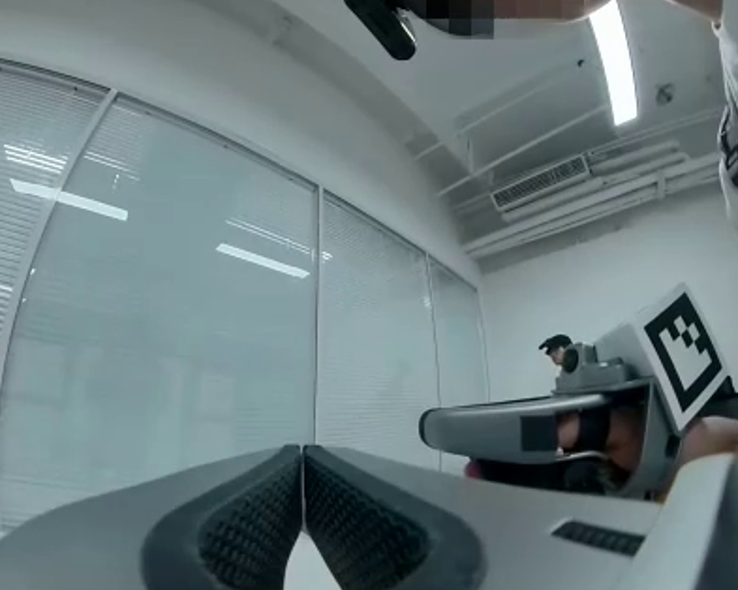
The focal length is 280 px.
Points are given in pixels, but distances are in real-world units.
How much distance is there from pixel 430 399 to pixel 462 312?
981 mm

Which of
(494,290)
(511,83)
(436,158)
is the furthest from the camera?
(494,290)

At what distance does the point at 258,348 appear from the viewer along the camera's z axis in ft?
3.14

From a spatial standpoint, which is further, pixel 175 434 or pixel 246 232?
pixel 246 232

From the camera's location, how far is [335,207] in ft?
4.88

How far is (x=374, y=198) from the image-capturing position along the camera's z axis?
1.82 m

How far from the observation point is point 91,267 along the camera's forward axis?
0.57m

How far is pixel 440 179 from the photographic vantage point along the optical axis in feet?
9.37

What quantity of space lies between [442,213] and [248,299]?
2.23m

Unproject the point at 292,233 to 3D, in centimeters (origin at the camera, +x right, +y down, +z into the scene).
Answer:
(-33.5, -27.7, 121.8)

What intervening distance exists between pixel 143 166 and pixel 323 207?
859 mm

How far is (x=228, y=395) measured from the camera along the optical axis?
825mm

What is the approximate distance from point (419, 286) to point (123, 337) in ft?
5.74

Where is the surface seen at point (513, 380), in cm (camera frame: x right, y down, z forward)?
(146.4, 82.3, 274.5)

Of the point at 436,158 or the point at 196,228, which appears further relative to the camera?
the point at 436,158

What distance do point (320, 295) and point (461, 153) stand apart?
6.731 ft

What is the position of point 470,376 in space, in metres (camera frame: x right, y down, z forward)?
(0.887, 0.687, 2.418)

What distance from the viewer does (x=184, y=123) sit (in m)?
0.91

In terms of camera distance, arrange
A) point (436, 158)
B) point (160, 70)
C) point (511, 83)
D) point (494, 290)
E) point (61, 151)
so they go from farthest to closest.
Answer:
point (494, 290) > point (436, 158) > point (511, 83) > point (160, 70) > point (61, 151)

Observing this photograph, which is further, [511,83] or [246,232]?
[511,83]

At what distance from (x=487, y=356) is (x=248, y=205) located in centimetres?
268.4

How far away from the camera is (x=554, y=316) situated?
2717 millimetres

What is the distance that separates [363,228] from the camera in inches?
64.52
